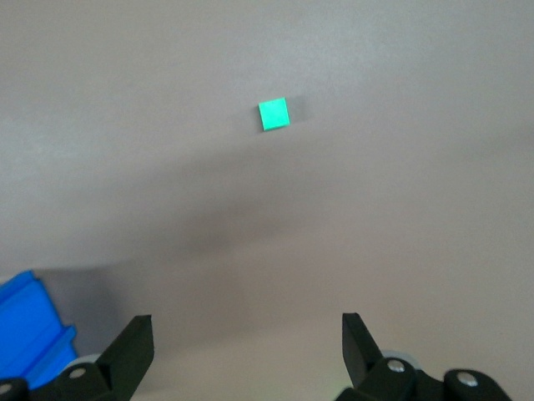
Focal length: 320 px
### How far is it, along the gripper's heading, from the fingertips to the green cube?
Options: 7.9 inches | 5.6 inches | 11.2 inches
11.2 inches

### Tell me the horizontal and vertical moves to align the end effector with the green cube.
Options: 0.8 inches to the right, 5.9 inches up | 0.8 inches to the right, 5.9 inches down
0.8 inches to the right, 5.9 inches up

